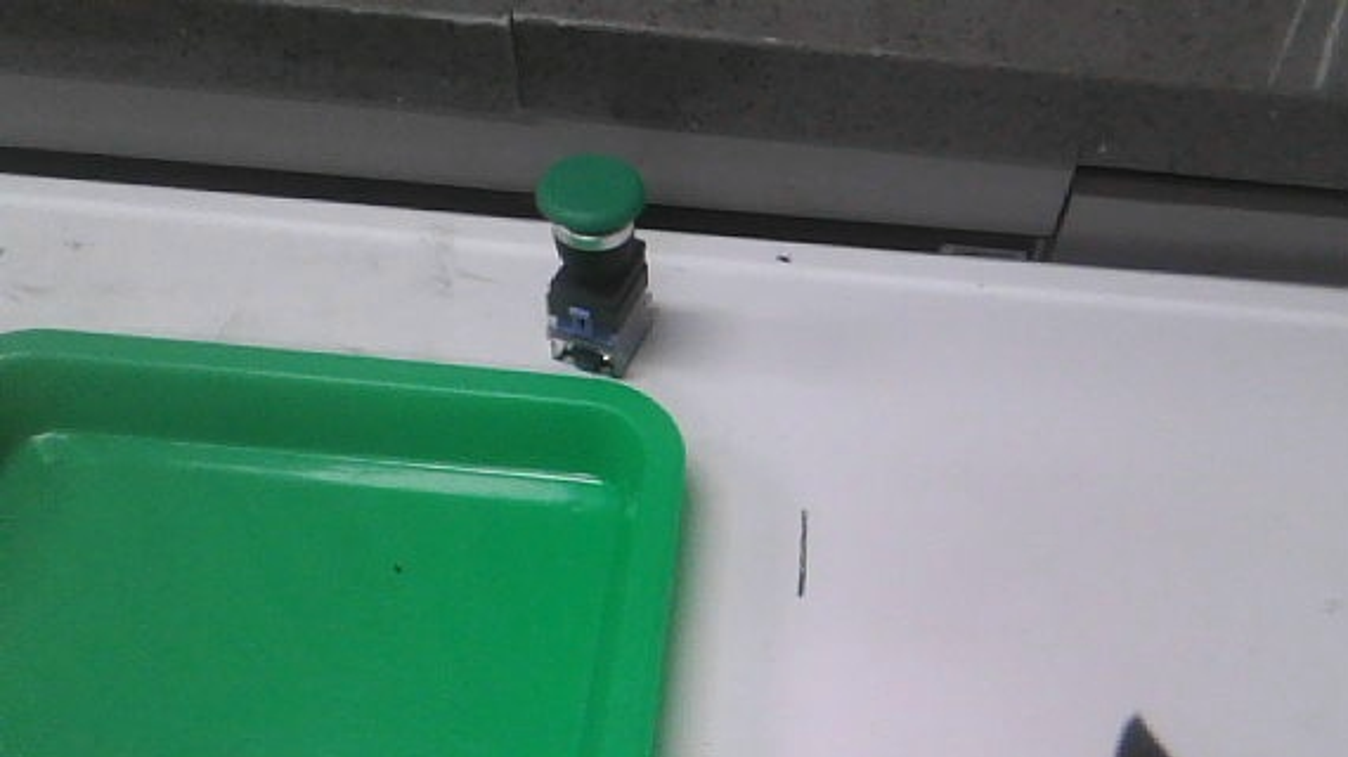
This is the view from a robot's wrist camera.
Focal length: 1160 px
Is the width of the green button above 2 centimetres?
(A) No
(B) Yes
(B)

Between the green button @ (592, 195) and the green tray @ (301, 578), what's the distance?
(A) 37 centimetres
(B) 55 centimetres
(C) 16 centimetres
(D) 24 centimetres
(C)

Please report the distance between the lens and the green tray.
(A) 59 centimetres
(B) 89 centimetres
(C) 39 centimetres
(C)

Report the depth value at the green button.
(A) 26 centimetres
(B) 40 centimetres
(B)

